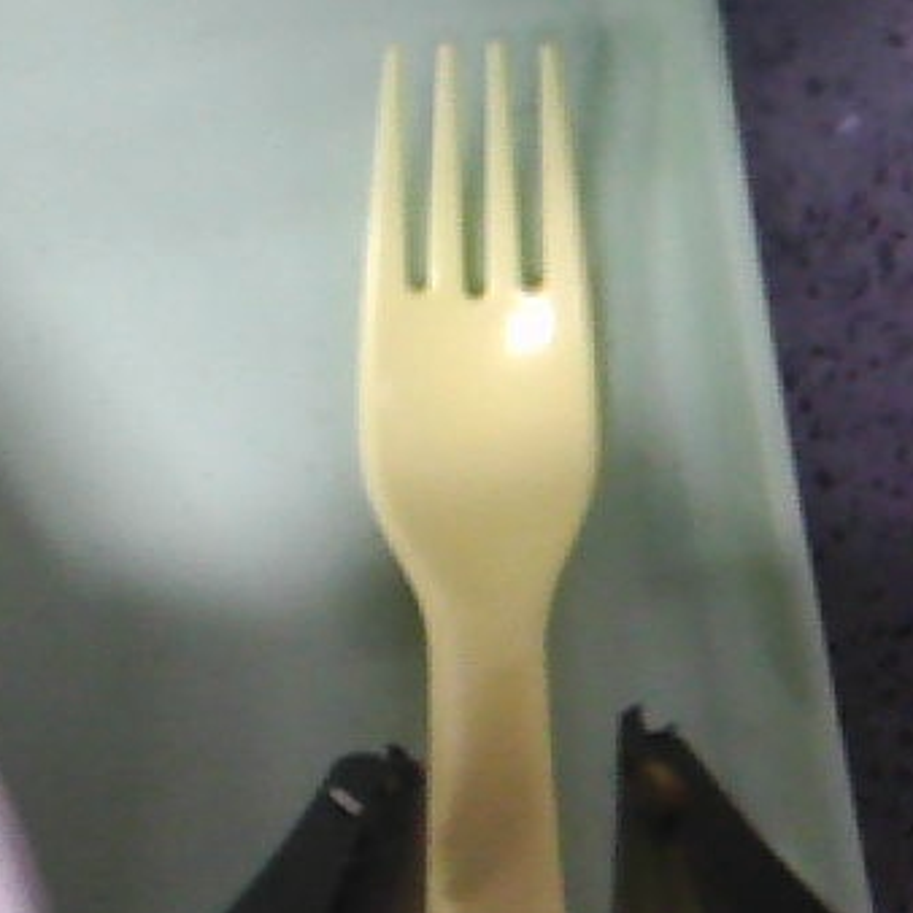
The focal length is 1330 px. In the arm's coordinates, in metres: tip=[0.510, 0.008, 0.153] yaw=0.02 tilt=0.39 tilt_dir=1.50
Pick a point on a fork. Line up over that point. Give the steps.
Fork: at (479, 374)
Where the gripper would land: (515, 799)
Error right in the image ≈ -0.003 m
Error up in the image ≈ 0.044 m
Image right, in the arm's axes = (cos(yaw), sin(yaw)) = (cos(0.02), sin(0.02)) = (1.000, 0.020)
Image up, in the arm's axes = (-sin(yaw), cos(yaw)) = (-0.020, 1.000)
Move = error right × image right + error up × image up = -0.003 × (1.000, 0.020) + 0.044 × (-0.020, 1.000) = (-0.004, 0.044) m
Target = tip + move = (0.510, 0.008) + (-0.004, 0.044) = (0.506, 0.052) m
Length of the move = √((-0.004)² + 0.044²) = 0.044 m
Already lined up (within 0.02 m)? 0.044 ≥ 0.02, so no
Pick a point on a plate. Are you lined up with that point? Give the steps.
Plate: at (9, 144)
Where the gripper would land: (515, 799)
Error right in the image ≈ -0.052 m
Error up in the image ≈ 0.069 m
Image right, in the arm's axes = (cos(yaw), sin(yaw)) = (cos(0.02), sin(0.02)) = (1.000, 0.020)
Image up, in the arm's axes = (-sin(yaw), cos(yaw)) = (-0.020, 1.000)
Move = error right × image right + error up × image up = -0.052 × (1.000, 0.020) + 0.069 × (-0.020, 1.000) = (-0.053, 0.068) m
Target = tip + move = (0.510, 0.008) + (-0.053, 0.068) = (0.457, 0.076) m
Length of the move = √((-0.053)² + 0.068²) = 0.086 m
Lined up (within 0.02 m)? 0.086 ≥ 0.02, so no
